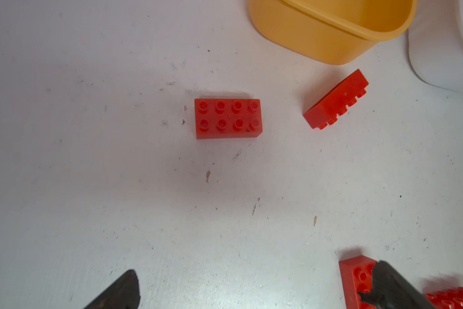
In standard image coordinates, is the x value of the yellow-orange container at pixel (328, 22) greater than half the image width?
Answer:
yes
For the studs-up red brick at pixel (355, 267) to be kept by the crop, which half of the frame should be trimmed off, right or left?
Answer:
left
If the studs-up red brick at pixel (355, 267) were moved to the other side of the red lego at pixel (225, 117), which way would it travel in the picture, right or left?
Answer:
left
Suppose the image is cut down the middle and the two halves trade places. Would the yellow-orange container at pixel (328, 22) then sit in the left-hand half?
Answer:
yes
